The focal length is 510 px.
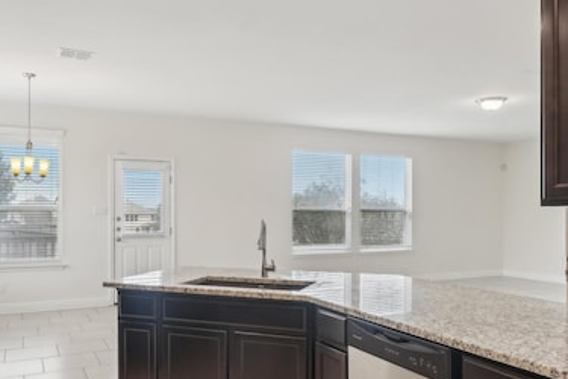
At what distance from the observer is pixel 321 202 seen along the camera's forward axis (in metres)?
8.75

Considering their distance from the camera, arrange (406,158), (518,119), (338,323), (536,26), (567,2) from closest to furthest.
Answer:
(567,2), (338,323), (536,26), (518,119), (406,158)

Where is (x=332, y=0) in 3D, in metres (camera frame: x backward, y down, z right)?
(-3.39, -1.24, 0.31)

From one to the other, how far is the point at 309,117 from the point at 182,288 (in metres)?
5.02

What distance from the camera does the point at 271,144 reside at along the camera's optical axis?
819 cm

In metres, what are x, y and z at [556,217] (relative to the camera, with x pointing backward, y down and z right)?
(-9.51, 0.51, 4.91)

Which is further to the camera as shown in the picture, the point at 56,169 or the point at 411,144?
the point at 411,144

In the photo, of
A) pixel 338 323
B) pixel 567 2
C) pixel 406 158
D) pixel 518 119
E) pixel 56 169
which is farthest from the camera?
pixel 406 158

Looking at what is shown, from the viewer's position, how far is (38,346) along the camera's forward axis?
4812 mm

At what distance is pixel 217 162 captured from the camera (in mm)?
7723

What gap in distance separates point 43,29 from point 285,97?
121 inches

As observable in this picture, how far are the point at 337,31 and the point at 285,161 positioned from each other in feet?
14.5

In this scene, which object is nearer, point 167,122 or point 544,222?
point 167,122

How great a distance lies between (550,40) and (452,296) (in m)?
1.36

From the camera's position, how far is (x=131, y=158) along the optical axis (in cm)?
705

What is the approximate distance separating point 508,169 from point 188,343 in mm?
9163

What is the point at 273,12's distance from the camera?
3579 mm

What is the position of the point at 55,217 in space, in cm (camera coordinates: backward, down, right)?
(-656, 37, -304)

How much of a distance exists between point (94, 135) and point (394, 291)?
5257 millimetres

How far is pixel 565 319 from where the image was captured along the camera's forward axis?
221 centimetres

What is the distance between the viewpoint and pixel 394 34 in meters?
4.08

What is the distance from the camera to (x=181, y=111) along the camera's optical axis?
6.99 metres

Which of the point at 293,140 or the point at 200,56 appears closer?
the point at 200,56
